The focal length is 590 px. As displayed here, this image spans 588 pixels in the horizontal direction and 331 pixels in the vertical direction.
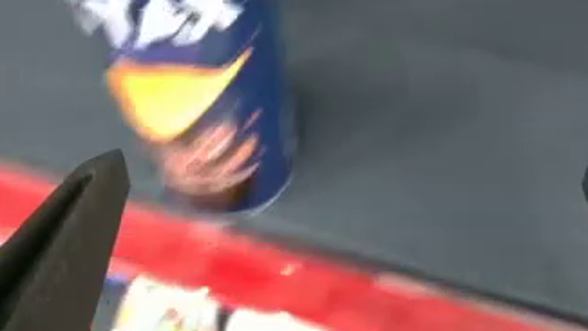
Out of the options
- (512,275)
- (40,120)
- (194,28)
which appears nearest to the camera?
(194,28)

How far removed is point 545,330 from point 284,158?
130mm

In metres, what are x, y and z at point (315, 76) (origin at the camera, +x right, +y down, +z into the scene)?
(0.012, -0.046, 0.319)

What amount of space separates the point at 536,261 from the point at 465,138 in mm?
71

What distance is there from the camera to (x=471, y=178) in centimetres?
28.0

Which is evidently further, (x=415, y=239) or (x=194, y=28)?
(x=415, y=239)

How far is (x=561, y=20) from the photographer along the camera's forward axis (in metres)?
0.341

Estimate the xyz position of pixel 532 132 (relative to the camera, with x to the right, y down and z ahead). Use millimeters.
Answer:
(120, -16, 296)

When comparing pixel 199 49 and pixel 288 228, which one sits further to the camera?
pixel 288 228

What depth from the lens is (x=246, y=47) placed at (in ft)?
0.571

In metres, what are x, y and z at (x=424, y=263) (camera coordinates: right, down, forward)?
(0.057, 0.043, 0.255)

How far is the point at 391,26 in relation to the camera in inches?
13.40

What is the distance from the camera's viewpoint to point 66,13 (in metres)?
0.355

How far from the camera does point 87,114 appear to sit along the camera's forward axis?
0.308 meters

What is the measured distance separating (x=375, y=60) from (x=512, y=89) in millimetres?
74

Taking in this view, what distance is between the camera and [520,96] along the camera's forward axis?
1.014ft

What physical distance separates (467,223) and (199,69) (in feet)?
0.494

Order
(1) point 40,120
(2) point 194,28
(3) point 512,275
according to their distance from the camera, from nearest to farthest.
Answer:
(2) point 194,28, (3) point 512,275, (1) point 40,120

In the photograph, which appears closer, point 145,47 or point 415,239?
point 145,47

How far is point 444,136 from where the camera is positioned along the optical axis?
29.5cm

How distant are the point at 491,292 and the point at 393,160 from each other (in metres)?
0.077

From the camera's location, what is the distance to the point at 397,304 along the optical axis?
0.846 ft

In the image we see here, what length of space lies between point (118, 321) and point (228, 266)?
1.461ft
